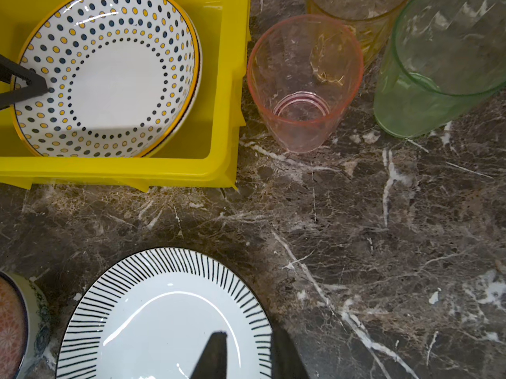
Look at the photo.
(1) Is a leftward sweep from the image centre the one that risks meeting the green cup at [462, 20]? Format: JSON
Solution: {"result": "no"}
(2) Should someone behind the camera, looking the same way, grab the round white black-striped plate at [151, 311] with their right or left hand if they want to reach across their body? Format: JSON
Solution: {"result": "right"}
